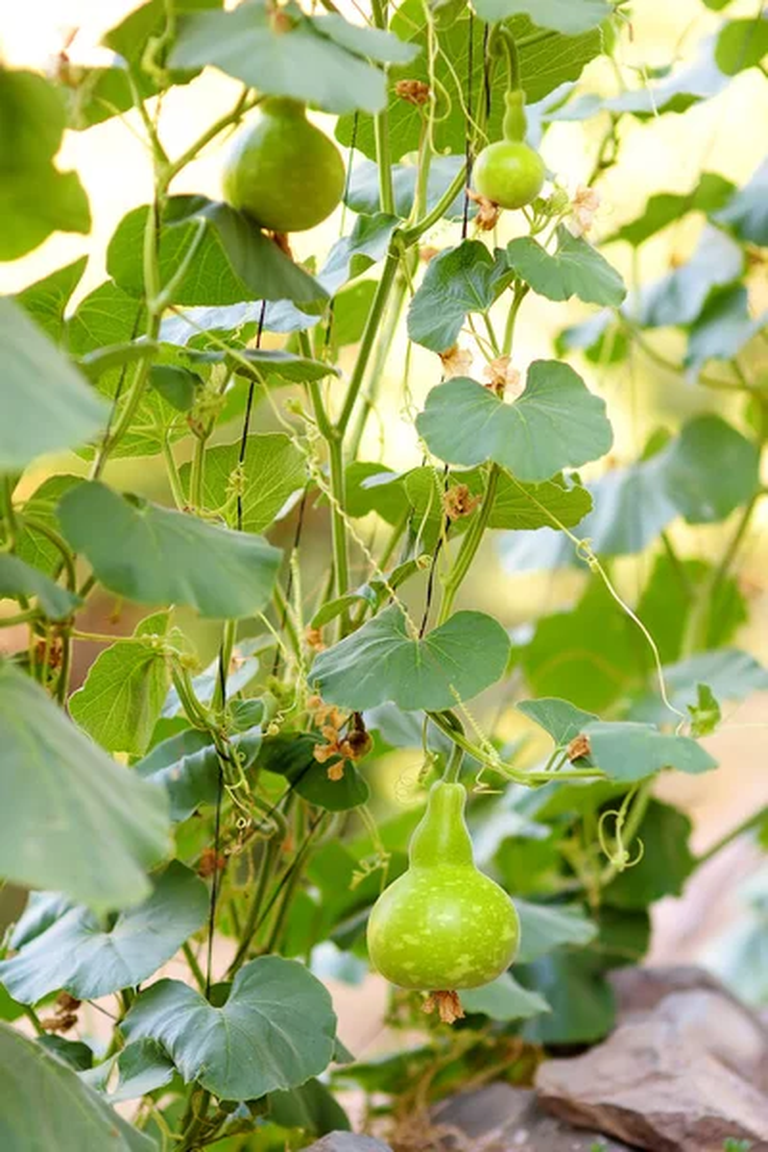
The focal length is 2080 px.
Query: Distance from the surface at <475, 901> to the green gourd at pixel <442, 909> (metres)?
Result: ~0.03 m.
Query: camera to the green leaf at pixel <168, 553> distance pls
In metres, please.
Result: ~1.41 m.
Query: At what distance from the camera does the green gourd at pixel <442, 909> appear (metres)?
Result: ~1.55 m.
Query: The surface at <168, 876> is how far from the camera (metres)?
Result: ~1.79 m.
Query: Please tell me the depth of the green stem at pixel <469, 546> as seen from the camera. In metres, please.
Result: ~1.66 m.
